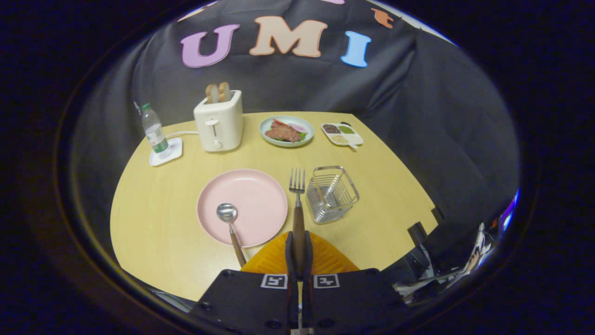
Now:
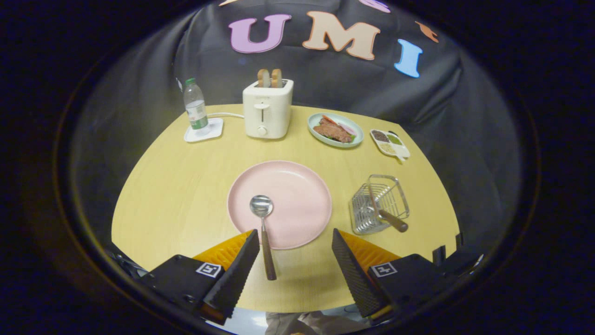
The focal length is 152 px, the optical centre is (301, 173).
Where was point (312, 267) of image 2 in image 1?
hidden
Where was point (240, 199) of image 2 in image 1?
[208, 210]
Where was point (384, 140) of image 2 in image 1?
[335, 132]
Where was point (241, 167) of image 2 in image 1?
[204, 181]
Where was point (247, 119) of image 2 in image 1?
[201, 136]
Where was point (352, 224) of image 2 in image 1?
[311, 215]
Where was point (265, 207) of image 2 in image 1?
[230, 213]
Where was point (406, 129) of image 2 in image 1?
[360, 117]
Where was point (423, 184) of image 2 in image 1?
[382, 167]
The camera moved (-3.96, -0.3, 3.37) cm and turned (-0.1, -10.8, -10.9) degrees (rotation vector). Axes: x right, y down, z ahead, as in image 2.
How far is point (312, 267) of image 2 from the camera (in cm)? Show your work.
In image 1: hidden, so can't triangulate
Depth by eye ≈ 21.2 cm
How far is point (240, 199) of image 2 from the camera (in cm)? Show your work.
In image 1: (208, 210)
Lens distortion: too large to triangulate
Depth by eye ≈ 27.7 cm
